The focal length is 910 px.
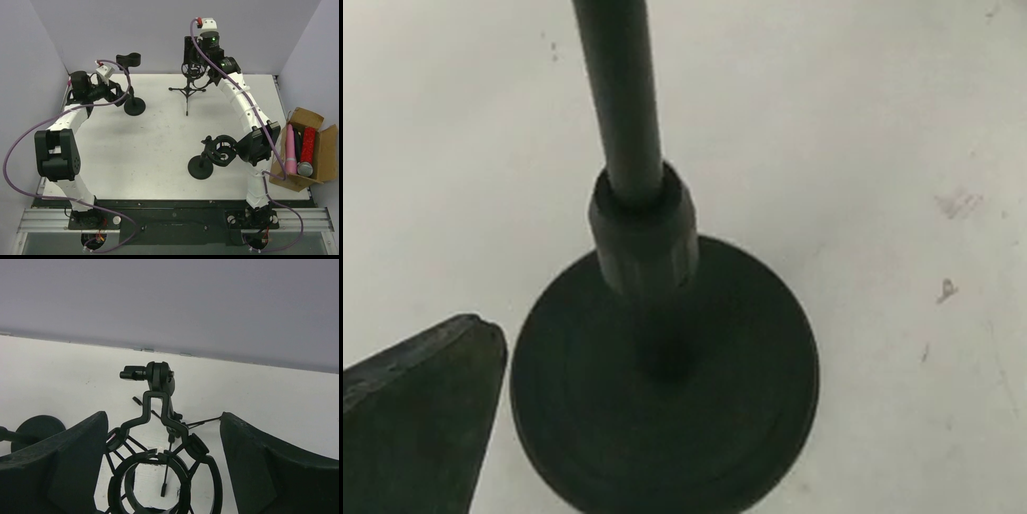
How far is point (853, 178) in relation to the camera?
371mm

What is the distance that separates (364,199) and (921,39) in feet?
0.799

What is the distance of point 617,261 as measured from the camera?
0.214 m

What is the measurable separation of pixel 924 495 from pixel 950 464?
0.050 ft

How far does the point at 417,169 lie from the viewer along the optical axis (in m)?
0.378

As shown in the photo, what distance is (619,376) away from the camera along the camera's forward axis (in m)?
0.323

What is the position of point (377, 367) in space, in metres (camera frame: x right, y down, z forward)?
(-0.039, 0.014, 0.122)

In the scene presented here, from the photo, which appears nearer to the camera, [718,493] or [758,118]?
[718,493]

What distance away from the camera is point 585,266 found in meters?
0.345

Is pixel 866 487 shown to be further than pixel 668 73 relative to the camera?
No

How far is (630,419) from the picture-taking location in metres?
0.318

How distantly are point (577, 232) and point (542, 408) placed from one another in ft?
0.245

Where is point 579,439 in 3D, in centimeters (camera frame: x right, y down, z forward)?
(-3.5, 6.2, 31.8)

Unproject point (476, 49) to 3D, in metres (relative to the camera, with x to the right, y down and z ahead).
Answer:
(-0.087, -0.089, 0.401)

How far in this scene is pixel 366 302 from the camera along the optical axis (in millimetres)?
356

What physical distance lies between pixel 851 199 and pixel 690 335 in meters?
0.092

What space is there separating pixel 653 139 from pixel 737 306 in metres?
0.165

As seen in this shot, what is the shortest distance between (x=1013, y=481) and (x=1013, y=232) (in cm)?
10.0

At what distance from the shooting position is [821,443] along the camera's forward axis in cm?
32.9

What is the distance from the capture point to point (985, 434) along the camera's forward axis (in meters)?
0.327
